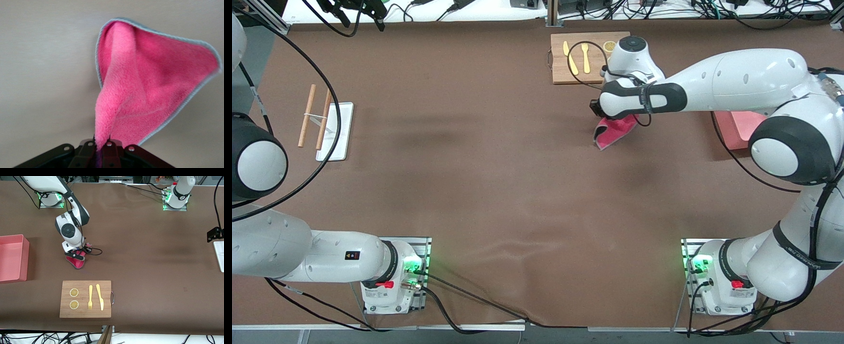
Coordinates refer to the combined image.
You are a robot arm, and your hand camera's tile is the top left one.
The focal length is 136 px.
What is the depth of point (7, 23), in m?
0.180
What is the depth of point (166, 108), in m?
0.196
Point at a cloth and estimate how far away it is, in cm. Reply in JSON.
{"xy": [146, 87], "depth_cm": 19.0}
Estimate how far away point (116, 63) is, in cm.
15.5
